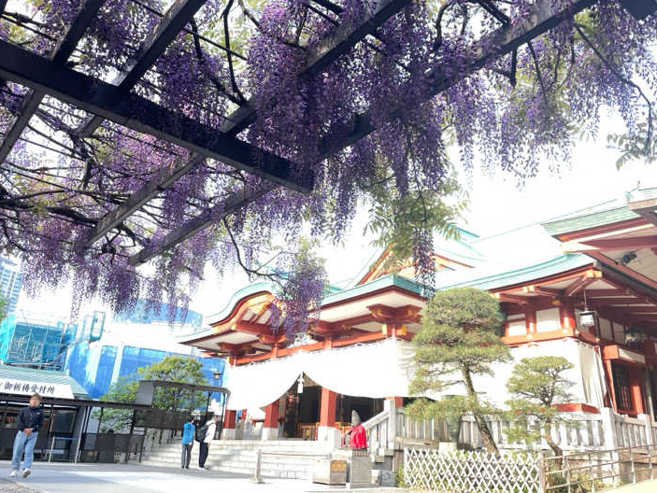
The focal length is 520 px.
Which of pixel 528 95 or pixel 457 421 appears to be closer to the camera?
pixel 528 95

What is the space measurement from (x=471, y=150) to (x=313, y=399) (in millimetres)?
15998

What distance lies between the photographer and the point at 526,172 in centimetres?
346

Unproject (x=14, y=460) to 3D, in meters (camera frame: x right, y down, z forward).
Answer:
(-4.40, 3.01, 7.37)

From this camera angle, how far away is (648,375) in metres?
12.6

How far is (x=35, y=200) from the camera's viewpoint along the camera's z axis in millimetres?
4876

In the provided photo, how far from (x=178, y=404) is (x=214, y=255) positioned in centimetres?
2042

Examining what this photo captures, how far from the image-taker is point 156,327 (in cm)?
3934

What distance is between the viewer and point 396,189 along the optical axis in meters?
3.66

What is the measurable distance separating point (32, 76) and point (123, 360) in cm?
3332

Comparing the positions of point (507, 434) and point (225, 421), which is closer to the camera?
point (507, 434)

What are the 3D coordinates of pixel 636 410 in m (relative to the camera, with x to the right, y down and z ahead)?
(7.10, 3.77, 11.80)

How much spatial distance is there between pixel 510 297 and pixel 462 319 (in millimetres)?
2517

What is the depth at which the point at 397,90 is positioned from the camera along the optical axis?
8.85 ft

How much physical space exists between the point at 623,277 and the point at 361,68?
9435mm

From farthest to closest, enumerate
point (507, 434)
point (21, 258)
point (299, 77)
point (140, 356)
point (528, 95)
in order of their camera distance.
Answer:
point (140, 356) > point (507, 434) > point (21, 258) > point (528, 95) > point (299, 77)

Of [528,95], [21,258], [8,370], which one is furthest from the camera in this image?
[8,370]

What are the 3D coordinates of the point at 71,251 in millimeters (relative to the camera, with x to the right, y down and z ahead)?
(-2799, 55, 5685)

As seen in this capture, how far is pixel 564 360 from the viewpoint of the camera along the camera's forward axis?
8.84 m

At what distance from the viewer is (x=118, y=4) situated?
9.02 ft

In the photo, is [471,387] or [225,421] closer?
[471,387]

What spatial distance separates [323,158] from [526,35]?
1.26m

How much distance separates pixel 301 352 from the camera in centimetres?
1486
